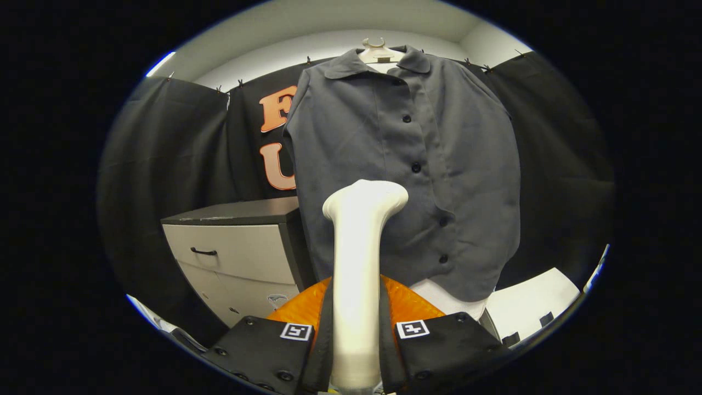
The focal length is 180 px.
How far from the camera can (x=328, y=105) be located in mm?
283

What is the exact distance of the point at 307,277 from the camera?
35.3 cm

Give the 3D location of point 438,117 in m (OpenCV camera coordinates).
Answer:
(0.150, -0.181, 0.265)

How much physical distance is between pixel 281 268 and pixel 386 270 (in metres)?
0.211

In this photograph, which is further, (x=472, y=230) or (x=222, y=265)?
(x=222, y=265)

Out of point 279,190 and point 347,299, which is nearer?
point 347,299

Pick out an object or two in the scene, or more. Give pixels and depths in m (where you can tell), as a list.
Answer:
- black booth wall (165, 164)
- grey shirt (406, 164): 0.279 m
- pale hanger (376, 52)
- garment steamer (356, 274): 0.112 m
- black drawer handle (208, 253): 0.338 m
- small square marker (412, 328): 0.061 m

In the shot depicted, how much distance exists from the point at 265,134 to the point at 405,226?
1030mm

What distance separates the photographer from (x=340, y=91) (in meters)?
0.278

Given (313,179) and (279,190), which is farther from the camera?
(279,190)

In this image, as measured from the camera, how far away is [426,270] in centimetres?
30.7

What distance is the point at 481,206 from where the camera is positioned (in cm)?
26.5

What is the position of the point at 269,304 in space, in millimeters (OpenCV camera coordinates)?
(-234, 308, 373)

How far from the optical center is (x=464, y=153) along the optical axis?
0.265 m

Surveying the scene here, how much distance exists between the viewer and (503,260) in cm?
26.0

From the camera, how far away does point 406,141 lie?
0.272 metres

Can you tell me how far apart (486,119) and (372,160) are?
0.258 metres

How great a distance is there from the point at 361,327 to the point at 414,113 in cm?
33.8
